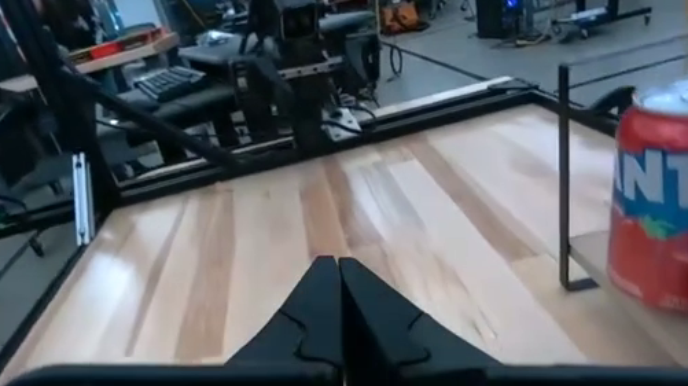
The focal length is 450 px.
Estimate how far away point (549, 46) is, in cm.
401.1
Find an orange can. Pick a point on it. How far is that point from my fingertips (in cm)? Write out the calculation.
Where the fingertips would meet: at (339, 275), depth ≈ 10.9 cm
Orange can: at (676, 198), depth ≈ 22.0 cm
Ahead = object depth - fingertip depth = 22.0 - 10.9 = 11.1 cm
Right of the fingertips ≈ 17.8 cm
Down from the fingertips ≈ -1.9 cm
Straight-line distance = sqrt(ahead^2 + right^2 + down^2) = sqrt(11.1^2 + 17.8^2 + (-1.9)^2) = 21.1 cm
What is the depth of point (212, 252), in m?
0.549
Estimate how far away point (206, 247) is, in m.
0.560
